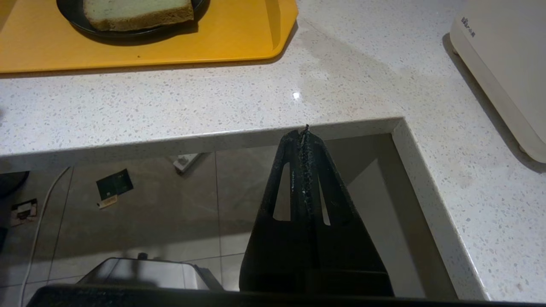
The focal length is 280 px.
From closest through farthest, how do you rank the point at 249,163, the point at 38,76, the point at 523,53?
the point at 523,53 → the point at 38,76 → the point at 249,163

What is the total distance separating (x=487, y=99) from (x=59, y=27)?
0.568 meters

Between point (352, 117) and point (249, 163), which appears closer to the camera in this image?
point (352, 117)

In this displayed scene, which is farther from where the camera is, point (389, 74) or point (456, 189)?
point (389, 74)

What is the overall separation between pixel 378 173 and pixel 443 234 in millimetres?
164

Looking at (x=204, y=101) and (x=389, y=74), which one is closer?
(x=204, y=101)

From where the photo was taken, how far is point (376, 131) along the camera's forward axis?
35.2 centimetres

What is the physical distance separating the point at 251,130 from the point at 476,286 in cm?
26.7

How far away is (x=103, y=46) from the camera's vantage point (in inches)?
13.76

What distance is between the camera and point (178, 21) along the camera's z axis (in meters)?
0.355

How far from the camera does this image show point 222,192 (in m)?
1.090

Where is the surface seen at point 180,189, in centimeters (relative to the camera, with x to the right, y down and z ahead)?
(-37.4, 13.9, 108.6)

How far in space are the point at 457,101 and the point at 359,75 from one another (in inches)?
5.10

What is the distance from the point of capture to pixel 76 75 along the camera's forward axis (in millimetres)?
328

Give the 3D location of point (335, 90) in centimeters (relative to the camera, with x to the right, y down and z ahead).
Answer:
(7.4, -7.9, 34.2)

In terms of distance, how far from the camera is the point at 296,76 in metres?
0.348

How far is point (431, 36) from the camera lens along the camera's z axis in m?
0.405

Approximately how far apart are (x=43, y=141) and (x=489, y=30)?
1.662 ft

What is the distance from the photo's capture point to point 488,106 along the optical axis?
1.154ft

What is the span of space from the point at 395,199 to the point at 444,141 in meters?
0.118

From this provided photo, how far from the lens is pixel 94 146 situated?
287mm

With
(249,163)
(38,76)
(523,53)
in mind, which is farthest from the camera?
(249,163)

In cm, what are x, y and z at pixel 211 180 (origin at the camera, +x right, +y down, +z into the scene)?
(-25.9, 10.4, 111.5)
